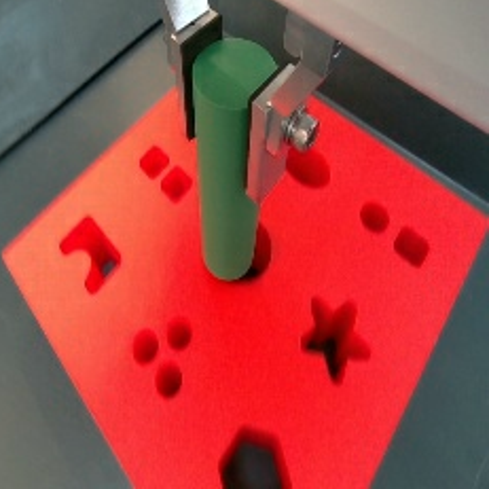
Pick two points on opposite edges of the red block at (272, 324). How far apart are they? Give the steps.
Actual size ≈ 23.2 cm
Opposite edges: (72, 184), (401, 415)
Size in the image = √((401 - 72)² + (415 - 184)²) = 402 px
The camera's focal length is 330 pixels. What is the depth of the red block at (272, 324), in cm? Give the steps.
Depth = focal length · actual size / size in the image = 330 · 23.2 / 402 = 19.0 cm
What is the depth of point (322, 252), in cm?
20.5
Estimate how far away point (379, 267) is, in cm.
19.8
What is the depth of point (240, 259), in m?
0.18
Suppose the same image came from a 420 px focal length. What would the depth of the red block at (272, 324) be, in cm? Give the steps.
Depth = focal length · actual size / size in the image = 420 · 23.2 / 402 = 24.2 cm
